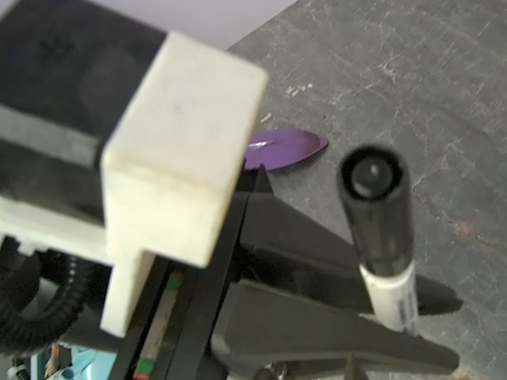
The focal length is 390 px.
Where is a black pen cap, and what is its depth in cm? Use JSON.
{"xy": [384, 231], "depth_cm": 8.0}
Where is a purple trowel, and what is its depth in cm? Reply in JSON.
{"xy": [280, 147], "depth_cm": 44.1}
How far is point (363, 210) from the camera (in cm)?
7.6
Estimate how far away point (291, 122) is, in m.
0.481
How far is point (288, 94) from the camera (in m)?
0.506
